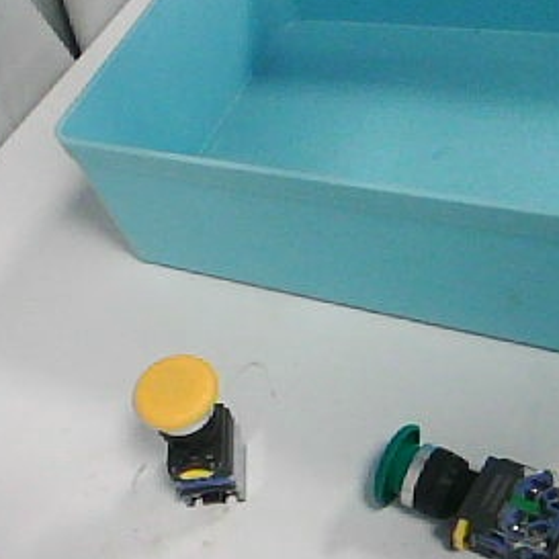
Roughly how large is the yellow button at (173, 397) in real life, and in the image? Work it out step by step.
Real size ≈ 3.6 cm
Edge pixels: (158, 429), (194, 356)
Apparent size = √((194 − 158)² + (429 − 356)²) = 81 px
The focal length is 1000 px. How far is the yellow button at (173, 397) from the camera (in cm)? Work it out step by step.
Depth = focal length × real size / apparent size = 1000 × 3.6 / 81 = 44.4 cm
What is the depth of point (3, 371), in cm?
55.9
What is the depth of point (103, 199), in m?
0.53
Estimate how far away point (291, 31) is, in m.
0.66
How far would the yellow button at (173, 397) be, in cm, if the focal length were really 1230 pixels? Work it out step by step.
Depth = focal length × real size / apparent size = 1230 × 3.6 / 81 = 54.7 cm
